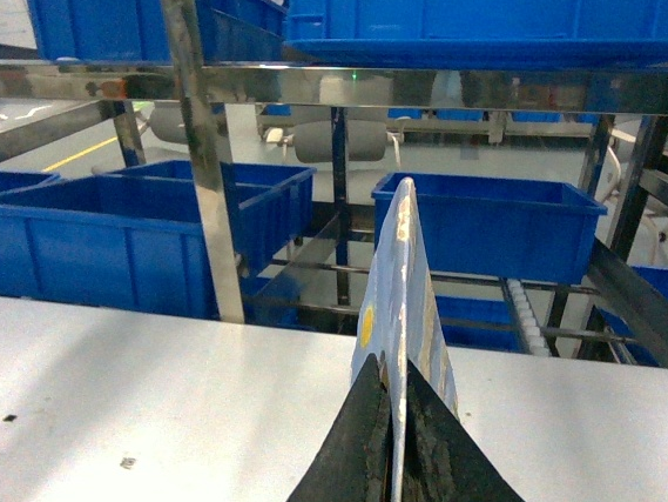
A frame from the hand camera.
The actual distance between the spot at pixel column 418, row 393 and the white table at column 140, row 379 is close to 0.59 metres.
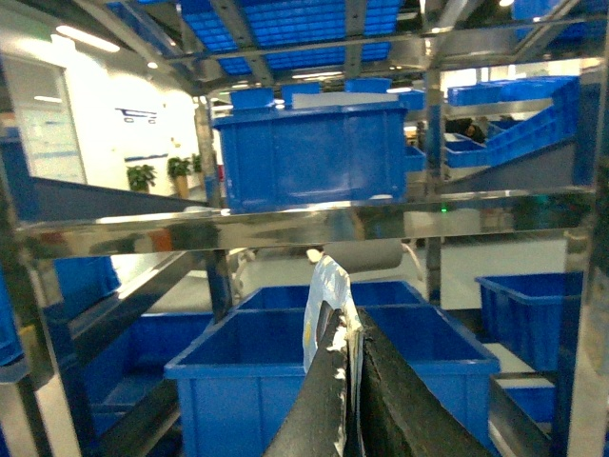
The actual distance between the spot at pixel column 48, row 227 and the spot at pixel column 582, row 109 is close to 0.60 metres.
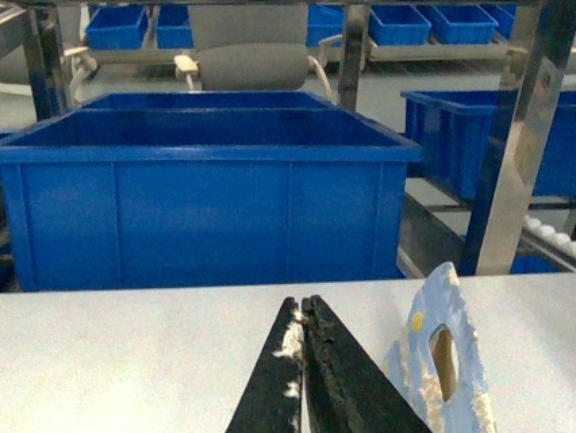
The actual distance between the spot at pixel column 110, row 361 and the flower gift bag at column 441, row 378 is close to 0.29 metres.
